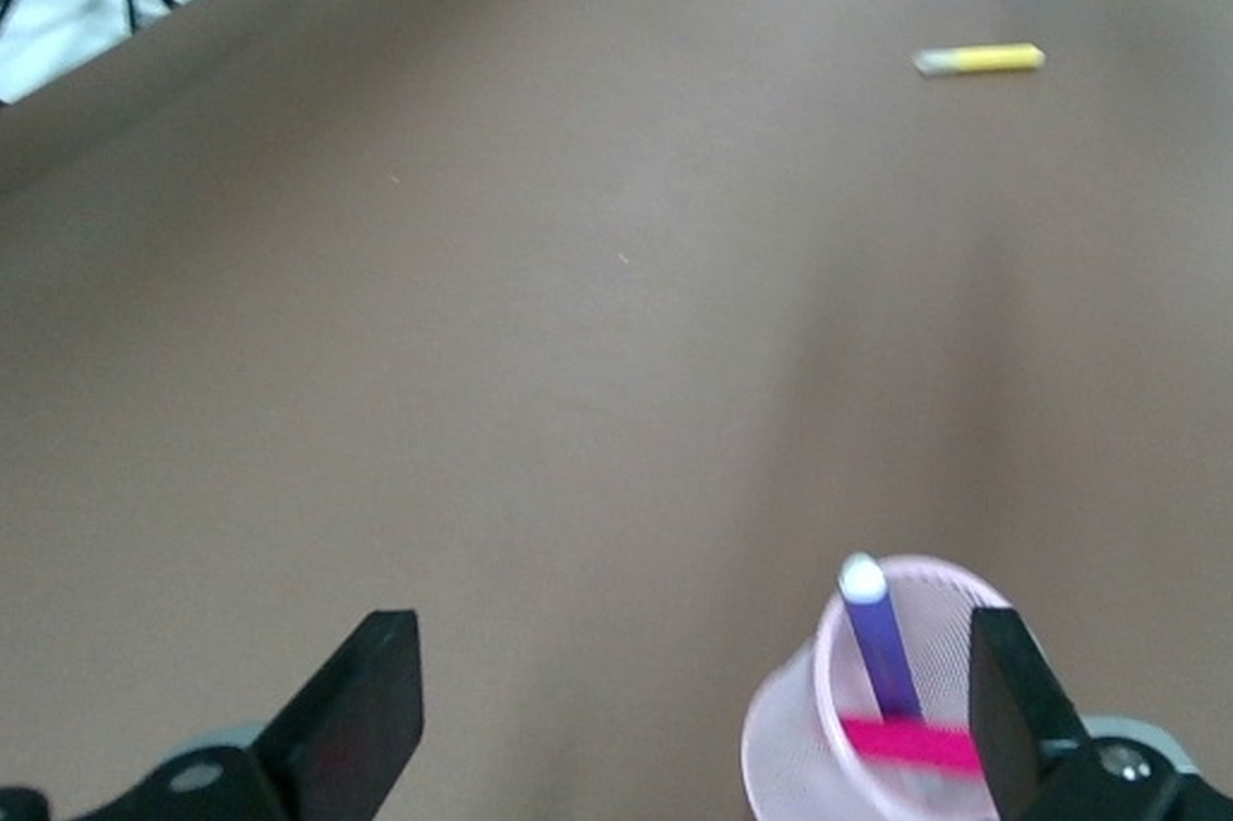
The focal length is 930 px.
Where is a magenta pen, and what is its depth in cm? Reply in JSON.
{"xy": [905, 738], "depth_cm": 32.7}
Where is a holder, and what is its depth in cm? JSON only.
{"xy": [800, 762], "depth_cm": 32.5}
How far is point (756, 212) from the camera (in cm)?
59.0
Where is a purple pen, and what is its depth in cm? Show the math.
Position in the image: (881, 642)
Endpoints: (854, 556), (900, 718)
Apparent size = √((900 − 854)² + (718 − 556)²) = 168 px
True size ≈ 5.9 cm
Depth = focal length × true size / apparent size = 930 × 5.9 / 168 = 32.7 cm
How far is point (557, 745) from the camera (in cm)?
35.5
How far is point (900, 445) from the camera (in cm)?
50.3
